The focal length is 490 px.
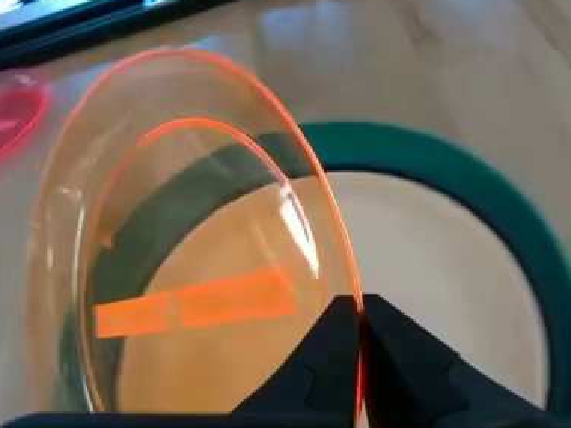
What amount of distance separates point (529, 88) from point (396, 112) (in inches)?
3.73

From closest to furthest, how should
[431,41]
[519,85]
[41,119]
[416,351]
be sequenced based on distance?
[416,351], [519,85], [431,41], [41,119]

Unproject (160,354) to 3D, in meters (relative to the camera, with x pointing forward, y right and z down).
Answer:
(0.133, -0.034, 0.038)

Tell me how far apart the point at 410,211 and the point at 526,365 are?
0.088 metres

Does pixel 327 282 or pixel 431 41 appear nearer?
pixel 327 282

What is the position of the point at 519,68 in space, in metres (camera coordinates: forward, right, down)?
(0.357, 0.174, -0.108)

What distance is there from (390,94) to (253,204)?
0.277 meters

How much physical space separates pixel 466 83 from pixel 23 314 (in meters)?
0.362

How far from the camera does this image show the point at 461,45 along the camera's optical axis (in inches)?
15.38

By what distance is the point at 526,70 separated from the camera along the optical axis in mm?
354

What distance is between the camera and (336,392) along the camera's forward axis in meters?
0.062

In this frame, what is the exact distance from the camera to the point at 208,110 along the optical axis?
0.140m

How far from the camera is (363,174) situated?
0.260m

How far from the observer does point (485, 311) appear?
0.668 ft

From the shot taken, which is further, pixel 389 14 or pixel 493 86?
pixel 389 14

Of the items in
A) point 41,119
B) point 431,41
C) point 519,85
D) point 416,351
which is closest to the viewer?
point 416,351

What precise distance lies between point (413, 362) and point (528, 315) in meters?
0.155

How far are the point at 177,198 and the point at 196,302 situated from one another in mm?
31

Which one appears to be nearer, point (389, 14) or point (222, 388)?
point (222, 388)

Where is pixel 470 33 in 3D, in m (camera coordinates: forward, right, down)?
(0.396, 0.152, -0.147)

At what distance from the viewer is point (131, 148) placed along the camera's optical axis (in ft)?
0.485

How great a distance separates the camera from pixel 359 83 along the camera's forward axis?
0.397m

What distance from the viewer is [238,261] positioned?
5.17 inches
